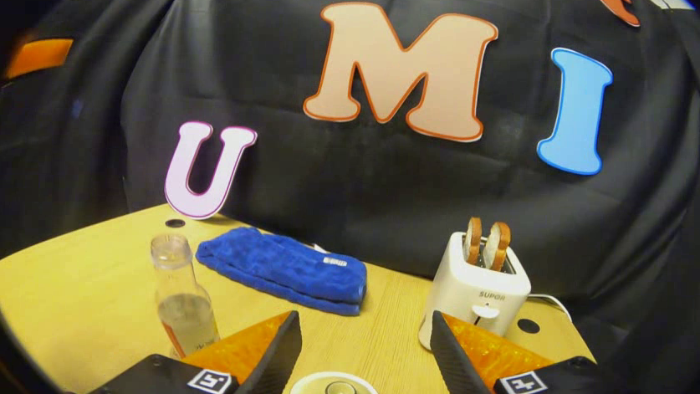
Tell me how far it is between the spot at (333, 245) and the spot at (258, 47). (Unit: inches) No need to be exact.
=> The spot at (258, 47) lies at a distance from the spot at (333, 245) of about 24 inches.
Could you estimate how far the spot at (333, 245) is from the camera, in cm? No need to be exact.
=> Looking through the camera, the spot at (333, 245) is about 66 centimetres away.
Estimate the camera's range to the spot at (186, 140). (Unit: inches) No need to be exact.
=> Relative to the camera, the spot at (186, 140) sits at a depth of 25 inches.
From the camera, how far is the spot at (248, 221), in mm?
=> The camera sees the spot at (248, 221) at a depth of 734 millimetres.
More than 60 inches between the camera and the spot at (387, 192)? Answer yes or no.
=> no
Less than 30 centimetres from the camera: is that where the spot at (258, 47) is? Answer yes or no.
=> no
